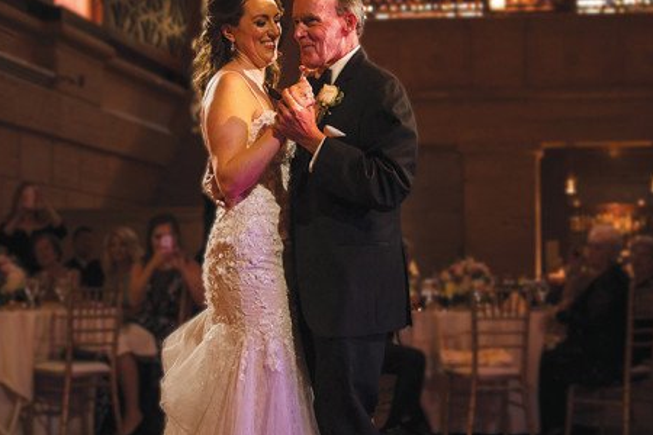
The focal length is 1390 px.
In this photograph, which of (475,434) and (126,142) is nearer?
(475,434)

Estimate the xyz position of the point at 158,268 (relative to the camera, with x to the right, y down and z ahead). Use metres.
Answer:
(-1.00, 0.31, 8.27)

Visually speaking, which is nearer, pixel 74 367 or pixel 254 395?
pixel 254 395

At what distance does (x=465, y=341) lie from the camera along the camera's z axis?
7851 mm

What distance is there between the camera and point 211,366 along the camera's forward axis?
11.2 feet

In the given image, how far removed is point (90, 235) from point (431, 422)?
148 inches

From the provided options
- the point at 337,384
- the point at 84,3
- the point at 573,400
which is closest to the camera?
the point at 337,384

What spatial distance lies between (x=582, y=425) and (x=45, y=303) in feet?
10.8

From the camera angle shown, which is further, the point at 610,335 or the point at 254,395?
the point at 610,335

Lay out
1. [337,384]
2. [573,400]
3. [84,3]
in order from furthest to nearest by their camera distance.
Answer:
[84,3] > [573,400] > [337,384]

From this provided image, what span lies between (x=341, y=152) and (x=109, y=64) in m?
10.5

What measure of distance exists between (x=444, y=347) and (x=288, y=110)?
486cm

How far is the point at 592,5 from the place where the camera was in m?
18.5

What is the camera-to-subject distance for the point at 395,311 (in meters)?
3.32

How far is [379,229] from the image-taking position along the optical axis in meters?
3.30

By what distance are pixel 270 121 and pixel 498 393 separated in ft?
15.6

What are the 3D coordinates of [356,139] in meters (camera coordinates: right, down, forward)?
(0.07, -0.18, 3.32)

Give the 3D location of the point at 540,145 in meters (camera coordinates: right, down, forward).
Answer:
(2.56, -0.86, 16.64)

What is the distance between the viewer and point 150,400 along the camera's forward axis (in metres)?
8.11

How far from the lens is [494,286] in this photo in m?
7.92

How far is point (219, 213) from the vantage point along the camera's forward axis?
135 inches

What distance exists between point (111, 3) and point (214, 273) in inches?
405

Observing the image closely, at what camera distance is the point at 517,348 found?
7.70m
